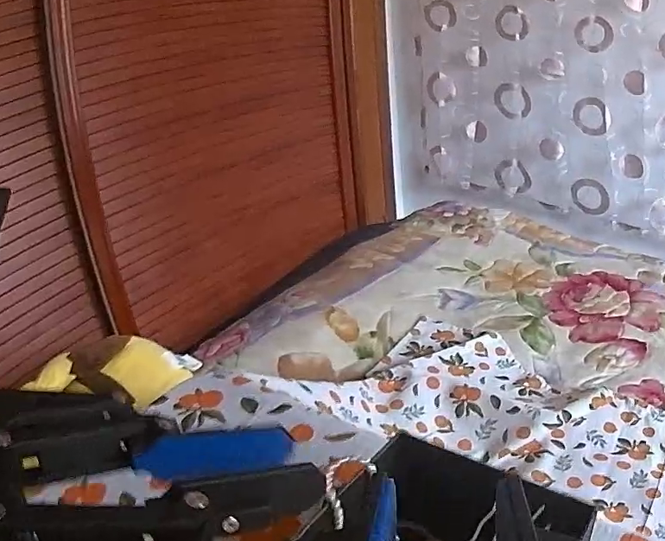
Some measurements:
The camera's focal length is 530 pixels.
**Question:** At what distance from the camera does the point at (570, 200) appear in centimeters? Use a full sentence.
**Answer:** The distance from the camera to the point at (570, 200) is 195.9 centimetres.

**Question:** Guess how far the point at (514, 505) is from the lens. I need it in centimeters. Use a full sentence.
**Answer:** The distance from the camera to the point at (514, 505) comes out to 9.7 centimetres.

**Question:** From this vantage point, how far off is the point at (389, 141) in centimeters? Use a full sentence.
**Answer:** The point at (389, 141) sits 238.1 centimetres from the camera.

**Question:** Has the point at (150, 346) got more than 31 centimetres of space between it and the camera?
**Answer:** yes

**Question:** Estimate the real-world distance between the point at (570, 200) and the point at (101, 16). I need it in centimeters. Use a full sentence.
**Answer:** The estimated distance from the point at (101, 16) to the point at (570, 200) is 178.5 centimetres.

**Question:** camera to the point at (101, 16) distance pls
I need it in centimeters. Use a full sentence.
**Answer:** Looking through the camera, the point at (101, 16) is about 80.1 centimetres away.

